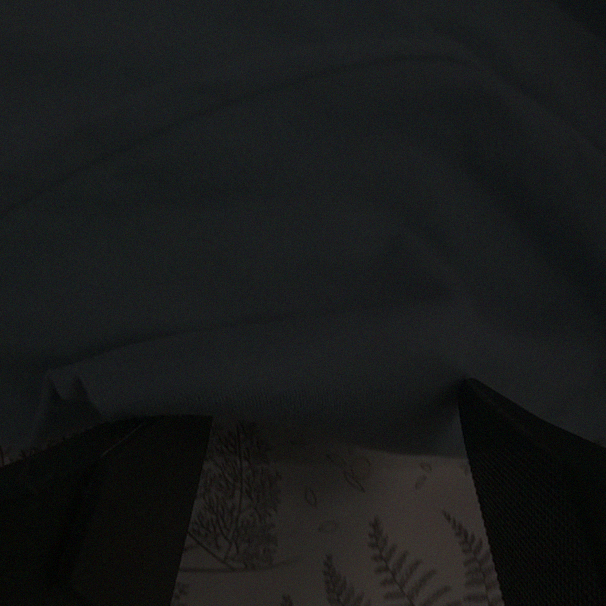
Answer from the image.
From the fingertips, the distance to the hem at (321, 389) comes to 2 cm.
